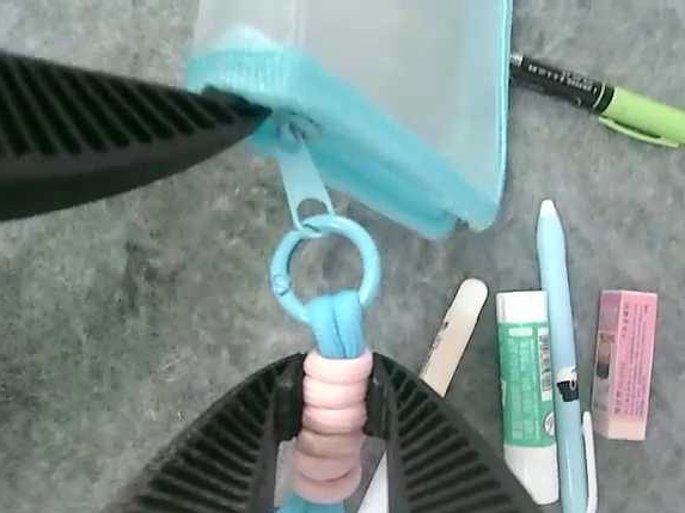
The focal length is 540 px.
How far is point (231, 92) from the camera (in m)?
0.116
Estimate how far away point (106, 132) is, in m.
0.093
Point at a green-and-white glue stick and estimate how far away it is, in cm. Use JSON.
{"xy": [527, 383], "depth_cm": 21.1}
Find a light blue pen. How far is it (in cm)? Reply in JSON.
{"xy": [563, 372], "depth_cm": 21.9}
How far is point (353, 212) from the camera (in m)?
0.222
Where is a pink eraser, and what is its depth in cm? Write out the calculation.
Location: (625, 365)
Edge pixels: (617, 439), (629, 290)
Apparent span = sqrt((629 - 617)^2 + (439 - 290)^2) = 149 px
Real span: about 6.1 cm
Depth = focal length * real span / apparent span = 540 * 6.1 / 149 = 22.1 cm
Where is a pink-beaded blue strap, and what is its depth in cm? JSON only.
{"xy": [332, 413], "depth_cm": 12.3}
